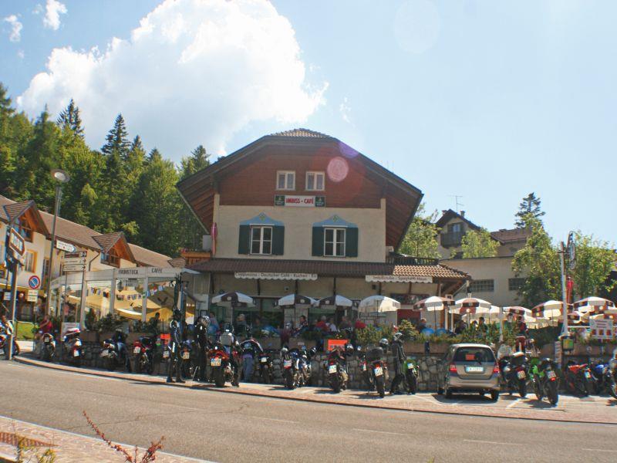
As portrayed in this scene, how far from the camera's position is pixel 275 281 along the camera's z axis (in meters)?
28.8

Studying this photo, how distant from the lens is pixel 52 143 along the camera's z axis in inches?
2734

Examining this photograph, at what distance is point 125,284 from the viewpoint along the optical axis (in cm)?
2703

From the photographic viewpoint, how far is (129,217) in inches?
2911

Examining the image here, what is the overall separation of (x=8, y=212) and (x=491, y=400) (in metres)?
42.7

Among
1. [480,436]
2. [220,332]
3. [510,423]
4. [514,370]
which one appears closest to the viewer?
[480,436]

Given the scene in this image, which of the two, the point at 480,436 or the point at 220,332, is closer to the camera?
the point at 480,436

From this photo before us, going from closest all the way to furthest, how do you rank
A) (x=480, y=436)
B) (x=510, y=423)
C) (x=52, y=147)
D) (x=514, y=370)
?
1. (x=480, y=436)
2. (x=510, y=423)
3. (x=514, y=370)
4. (x=52, y=147)

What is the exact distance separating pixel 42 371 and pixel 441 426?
12.6m

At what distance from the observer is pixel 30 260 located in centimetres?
4875

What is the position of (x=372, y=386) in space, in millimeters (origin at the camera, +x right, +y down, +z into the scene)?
(1880, 4515, 17250)

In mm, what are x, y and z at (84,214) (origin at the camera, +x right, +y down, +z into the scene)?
(-25456, -1884, 67125)

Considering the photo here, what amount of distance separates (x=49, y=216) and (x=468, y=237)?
44.5m

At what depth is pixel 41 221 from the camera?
162 ft

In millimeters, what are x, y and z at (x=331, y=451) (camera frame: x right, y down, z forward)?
(311, 3003, 8086)

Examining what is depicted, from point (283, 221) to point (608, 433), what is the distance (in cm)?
2096

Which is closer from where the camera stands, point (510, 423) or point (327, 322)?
point (510, 423)

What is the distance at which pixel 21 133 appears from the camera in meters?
75.6

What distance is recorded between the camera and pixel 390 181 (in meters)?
29.5

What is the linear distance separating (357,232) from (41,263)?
32.2 m

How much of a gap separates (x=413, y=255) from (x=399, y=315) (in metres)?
35.0

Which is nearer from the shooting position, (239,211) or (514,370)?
(514,370)

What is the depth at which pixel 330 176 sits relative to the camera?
3064 centimetres
